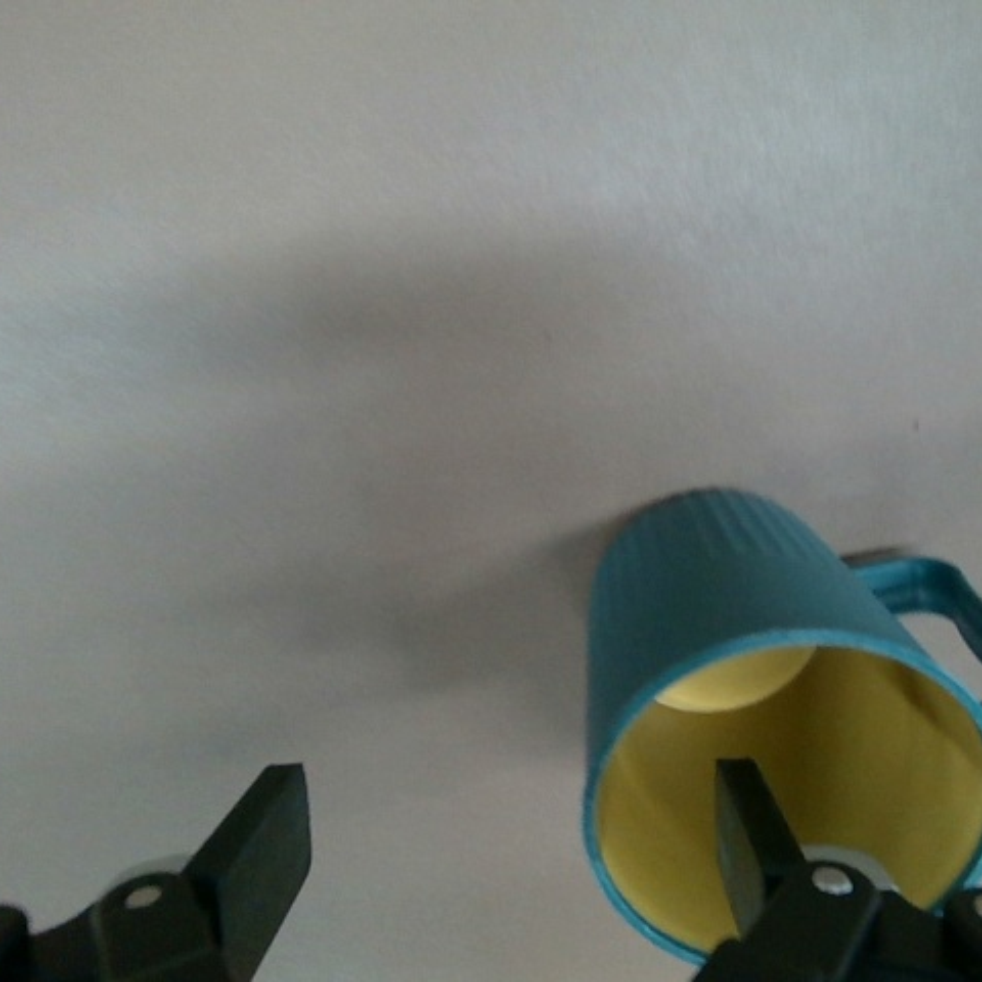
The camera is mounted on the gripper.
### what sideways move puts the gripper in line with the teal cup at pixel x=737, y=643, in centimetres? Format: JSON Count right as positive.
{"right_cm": 4.5}

